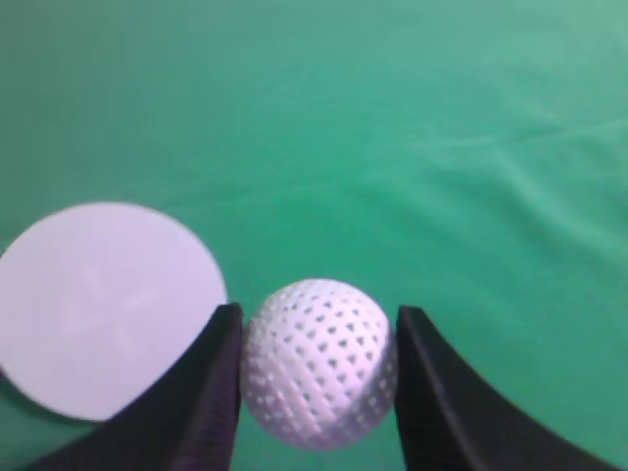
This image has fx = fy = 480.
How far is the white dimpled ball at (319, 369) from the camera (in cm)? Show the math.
Actual size ≈ 3.6 cm
Edge pixels: (319, 279), (319, 449)
Apparent size = 449 - 279 = 170 px
Distance from the camera = focal length · actual size / apparent size = 480 · 3.6 / 170 = 10.2 cm
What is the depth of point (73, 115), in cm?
25.6
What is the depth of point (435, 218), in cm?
26.4
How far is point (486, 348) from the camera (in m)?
0.267
